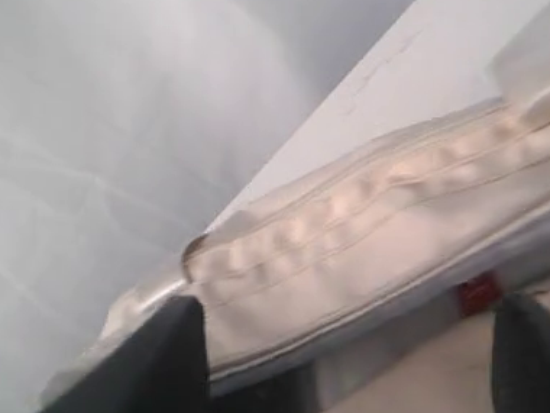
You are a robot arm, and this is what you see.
The point at x=42, y=376 farther than the point at x=267, y=186 by?
Options: 14.8 centimeters | 25.8 centimeters | 4.9 centimeters | 8.5 centimeters

14.8 centimeters

Quick check: how far is the point at x=42, y=376 from the point at x=288, y=115?
Options: 36.5 centimeters | 69.0 centimeters

36.5 centimeters

the point at x=151, y=232 or the point at x=226, y=31 nearer to camera
Options: the point at x=151, y=232 | the point at x=226, y=31

the point at x=226, y=31

Tell me how far into the scene the point at x=288, y=115 sits, measured from the camera.
Options: 138.3 centimeters | 66.3 centimeters

66.3 centimeters

distance from camera to the point at x=225, y=173?
Options: 32.4 centimeters | 99.7 centimeters | 47.1 centimeters | 68.5 centimeters

68.5 centimeters

depth of the point at x=290, y=107
Options: 65.9 centimeters | 213.1 centimeters | 118.5 centimeters

65.9 centimeters

